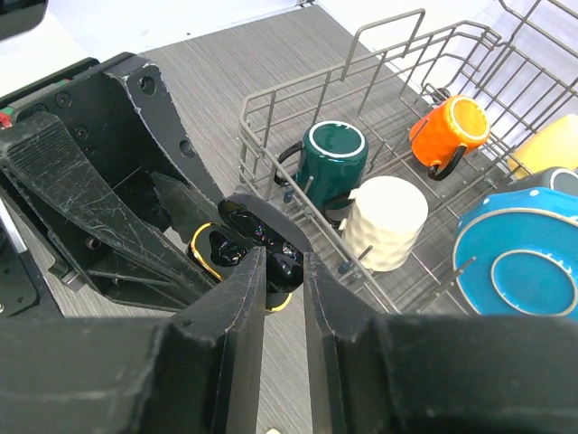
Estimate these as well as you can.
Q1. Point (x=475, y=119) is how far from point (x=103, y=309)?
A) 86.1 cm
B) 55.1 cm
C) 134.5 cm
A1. B

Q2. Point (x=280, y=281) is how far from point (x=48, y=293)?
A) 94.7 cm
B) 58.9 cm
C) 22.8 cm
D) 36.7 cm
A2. D

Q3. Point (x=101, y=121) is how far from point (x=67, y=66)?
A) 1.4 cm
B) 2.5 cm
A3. B

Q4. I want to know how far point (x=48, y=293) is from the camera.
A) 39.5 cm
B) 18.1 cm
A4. A

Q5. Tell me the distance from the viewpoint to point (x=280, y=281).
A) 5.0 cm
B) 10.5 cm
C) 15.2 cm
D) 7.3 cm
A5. C

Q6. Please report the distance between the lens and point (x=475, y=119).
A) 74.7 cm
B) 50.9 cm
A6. B

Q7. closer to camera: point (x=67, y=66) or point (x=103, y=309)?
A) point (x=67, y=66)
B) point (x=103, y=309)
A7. A

